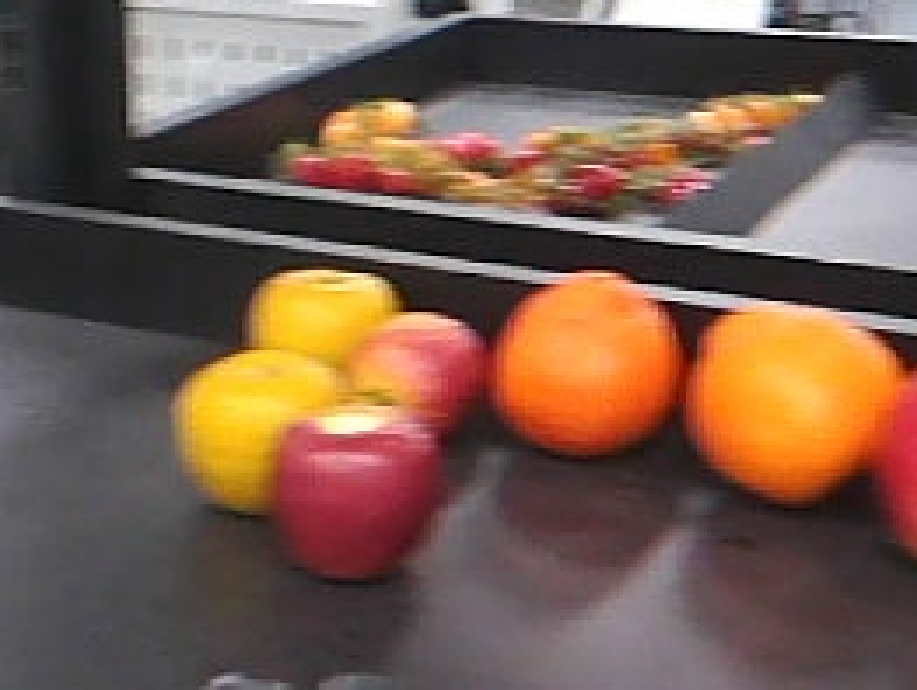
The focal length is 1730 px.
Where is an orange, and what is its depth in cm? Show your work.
Location: (792, 387)
Edges: (751, 492), (822, 309)
Size in the image = sqrt((822 - 751)^2 + (492 - 309)^2) = 196 px
Physical size: about 9.4 cm
Distance from the camera = focal length * physical size / size in the image = 1730 * 9.4 / 196 = 83.0 cm
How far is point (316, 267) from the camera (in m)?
1.043
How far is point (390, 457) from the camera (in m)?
0.750
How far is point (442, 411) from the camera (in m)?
0.901
